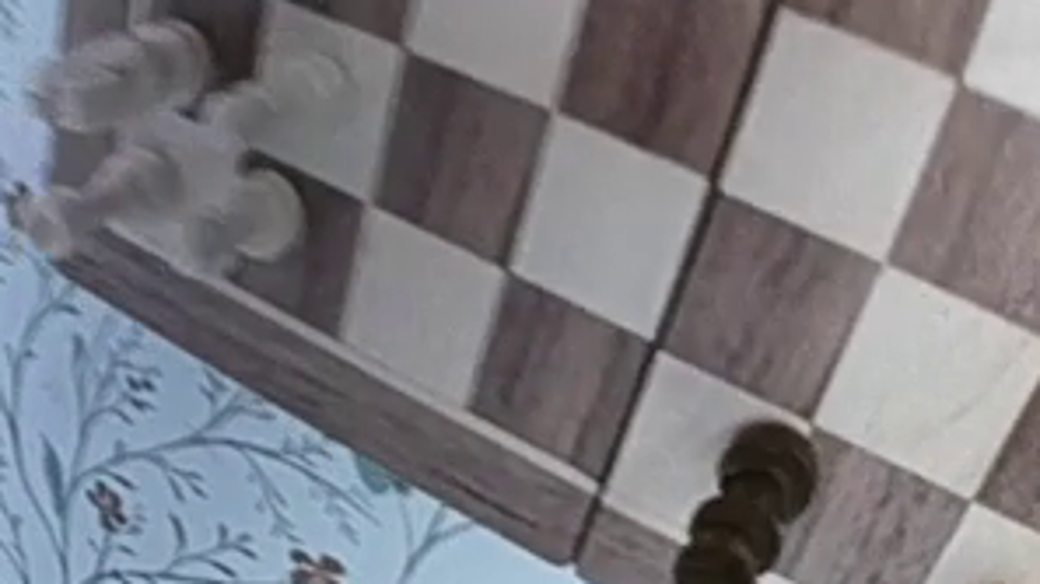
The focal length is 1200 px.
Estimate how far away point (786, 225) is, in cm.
17.9
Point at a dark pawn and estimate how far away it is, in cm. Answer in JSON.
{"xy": [772, 466], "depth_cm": 18.6}
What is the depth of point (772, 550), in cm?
17.3
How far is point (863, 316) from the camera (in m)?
0.178
